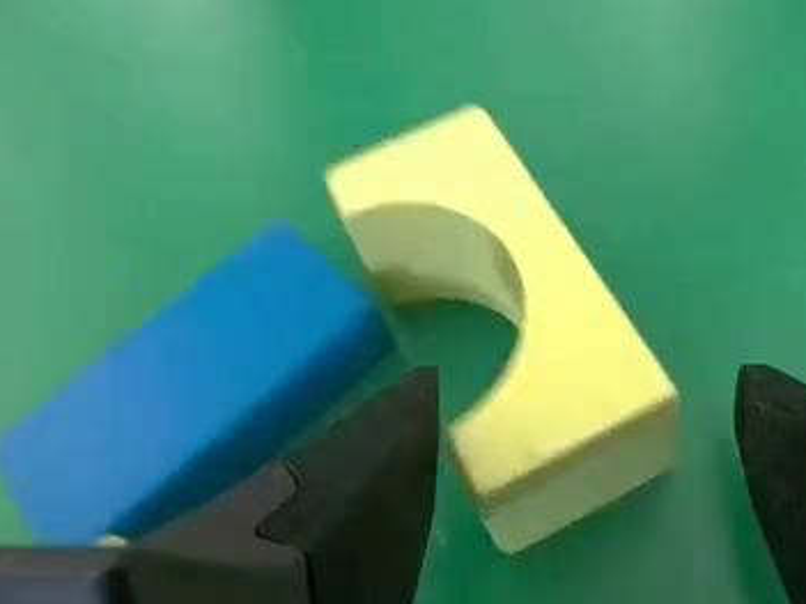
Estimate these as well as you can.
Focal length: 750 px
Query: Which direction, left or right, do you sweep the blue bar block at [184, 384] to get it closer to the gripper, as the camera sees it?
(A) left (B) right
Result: (B) right
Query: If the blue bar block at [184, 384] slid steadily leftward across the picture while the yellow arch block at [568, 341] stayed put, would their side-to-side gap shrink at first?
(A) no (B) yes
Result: (A) no
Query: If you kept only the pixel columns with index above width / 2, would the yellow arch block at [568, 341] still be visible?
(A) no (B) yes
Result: (B) yes
